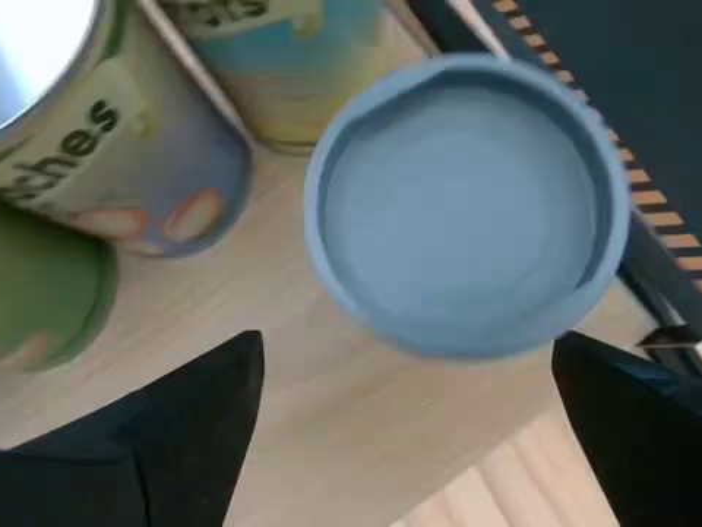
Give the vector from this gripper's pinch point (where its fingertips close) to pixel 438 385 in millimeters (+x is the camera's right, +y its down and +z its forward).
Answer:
(17, 26, 65)

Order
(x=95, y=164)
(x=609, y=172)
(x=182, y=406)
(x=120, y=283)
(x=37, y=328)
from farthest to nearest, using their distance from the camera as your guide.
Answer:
1. (x=120, y=283)
2. (x=37, y=328)
3. (x=95, y=164)
4. (x=609, y=172)
5. (x=182, y=406)

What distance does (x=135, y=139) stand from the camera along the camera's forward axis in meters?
0.12

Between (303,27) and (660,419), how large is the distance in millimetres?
116

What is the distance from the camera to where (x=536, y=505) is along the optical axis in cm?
19.7

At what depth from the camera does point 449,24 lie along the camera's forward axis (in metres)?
0.20

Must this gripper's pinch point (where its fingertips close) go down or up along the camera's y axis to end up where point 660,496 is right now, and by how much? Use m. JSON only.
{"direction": "down", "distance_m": 0.017}

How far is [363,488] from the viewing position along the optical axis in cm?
16.9

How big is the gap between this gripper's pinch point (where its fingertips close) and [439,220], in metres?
0.03

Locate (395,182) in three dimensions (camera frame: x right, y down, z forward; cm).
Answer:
(1.0, -1.8, 10.3)

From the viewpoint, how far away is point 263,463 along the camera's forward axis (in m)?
0.18

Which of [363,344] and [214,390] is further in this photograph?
[363,344]

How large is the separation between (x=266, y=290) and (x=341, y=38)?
9.7 centimetres

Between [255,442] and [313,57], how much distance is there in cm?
13.4

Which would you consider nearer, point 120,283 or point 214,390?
point 214,390

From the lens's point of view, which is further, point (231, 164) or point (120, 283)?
point (120, 283)

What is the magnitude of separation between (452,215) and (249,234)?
113 millimetres

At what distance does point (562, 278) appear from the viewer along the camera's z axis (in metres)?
0.10

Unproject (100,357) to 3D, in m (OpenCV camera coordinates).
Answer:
(-0.099, 0.038, 0.192)

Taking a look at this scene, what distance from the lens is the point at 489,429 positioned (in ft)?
0.55

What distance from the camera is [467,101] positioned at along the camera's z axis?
0.10 m

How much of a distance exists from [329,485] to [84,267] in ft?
0.39

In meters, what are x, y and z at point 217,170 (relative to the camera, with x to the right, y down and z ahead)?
(-0.045, -0.031, 0.163)

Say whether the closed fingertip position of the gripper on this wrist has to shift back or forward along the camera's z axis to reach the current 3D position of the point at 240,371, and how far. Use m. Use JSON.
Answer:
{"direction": "back", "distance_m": 0.018}

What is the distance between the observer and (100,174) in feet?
0.40

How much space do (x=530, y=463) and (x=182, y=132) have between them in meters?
0.18

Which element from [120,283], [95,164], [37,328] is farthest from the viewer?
[120,283]
